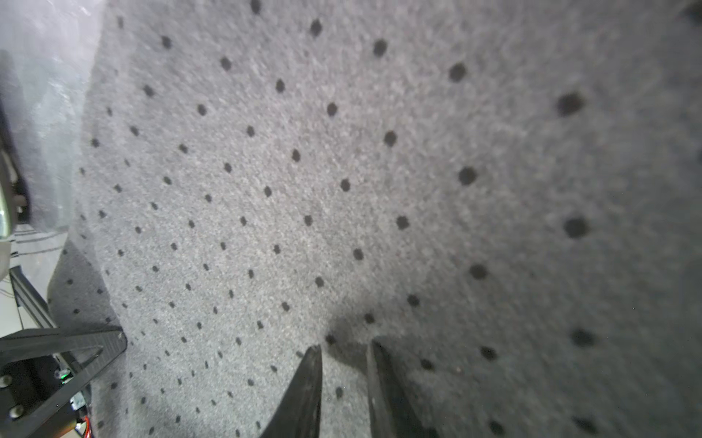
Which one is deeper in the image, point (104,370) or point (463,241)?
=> point (104,370)
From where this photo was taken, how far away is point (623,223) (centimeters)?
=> 6.1 cm
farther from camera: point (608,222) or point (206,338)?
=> point (206,338)
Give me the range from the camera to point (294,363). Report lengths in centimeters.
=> 11.5 cm
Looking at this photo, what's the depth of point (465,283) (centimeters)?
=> 7.9 cm
